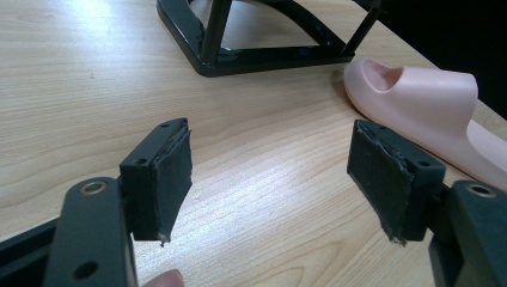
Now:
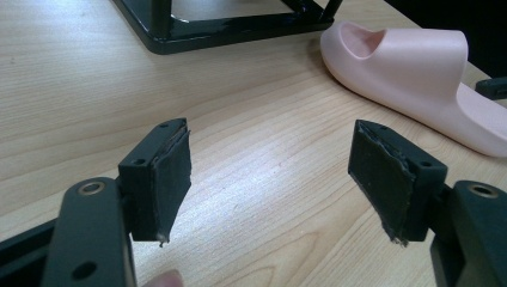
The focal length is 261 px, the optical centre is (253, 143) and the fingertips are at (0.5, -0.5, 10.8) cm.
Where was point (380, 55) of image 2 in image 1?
[398, 90]
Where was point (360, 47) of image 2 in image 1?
[379, 81]
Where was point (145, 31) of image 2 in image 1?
[195, 56]
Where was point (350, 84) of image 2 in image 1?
[369, 113]
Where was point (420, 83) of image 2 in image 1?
[433, 117]
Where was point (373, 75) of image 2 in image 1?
[391, 108]
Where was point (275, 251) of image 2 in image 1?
[304, 255]
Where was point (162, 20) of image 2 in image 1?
[211, 48]
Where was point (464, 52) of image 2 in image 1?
[474, 92]
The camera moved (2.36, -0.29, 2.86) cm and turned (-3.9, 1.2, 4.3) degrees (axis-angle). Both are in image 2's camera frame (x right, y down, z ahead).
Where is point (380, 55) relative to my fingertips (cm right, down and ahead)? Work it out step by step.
In image 1: (398, 90)
Lens distortion: small
Without the rotation = (398, 90) rotated by (3.9, -1.2, -4.3) degrees = (388, 61)
Disparity in x = 388 - 380 = 8 px, too small to triangulate
Estimated depth ≈ 25.7 cm
Right of the camera ≈ 12.7 cm
Down from the camera ≈ -8.8 cm
From the fingertips = (right, down, depth) - fingertips = (12.7, -8.8, 25.7) - (0.5, -0.5, 10.8) = (12.2, -8.3, 14.9) cm
Is that point where the fingertips would close? no
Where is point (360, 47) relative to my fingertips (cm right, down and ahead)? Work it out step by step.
In image 1: (379, 81)
Lens distortion: small
Without the rotation = (379, 81) rotated by (3.9, -1.2, -4.3) degrees = (369, 53)
Disparity in x = 369 - 360 = 9 px, too small to triangulate
Estimated depth ≈ 30.2 cm
Right of the camera ≈ 12.5 cm
Down from the camera ≈ -11.3 cm
From the fingertips = (right, down, depth) - fingertips = (12.5, -11.3, 30.2) - (0.5, -0.5, 10.8) = (12.0, -10.8, 19.4) cm
Is that point where the fingertips would close? no
